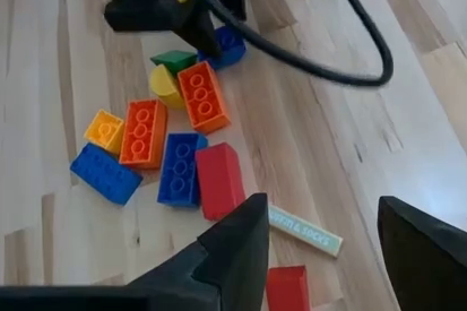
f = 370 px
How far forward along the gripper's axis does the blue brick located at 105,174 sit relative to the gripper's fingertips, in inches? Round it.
8 inches in the pointing direction.

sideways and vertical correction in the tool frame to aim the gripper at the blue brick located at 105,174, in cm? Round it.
Aligning the claw with the blue brick located at 105,174 in gripper coordinates takes 18 centimetres left and 9 centimetres down.

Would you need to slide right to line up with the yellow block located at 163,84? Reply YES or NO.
NO.

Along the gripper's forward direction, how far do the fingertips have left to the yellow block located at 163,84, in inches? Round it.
About 10 inches.

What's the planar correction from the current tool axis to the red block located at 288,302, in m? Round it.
To center the red block located at 288,302 on the tool axis, the gripper moves 0.01 metres left and 0.15 metres down.

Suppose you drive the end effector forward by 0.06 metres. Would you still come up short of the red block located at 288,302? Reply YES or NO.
YES.

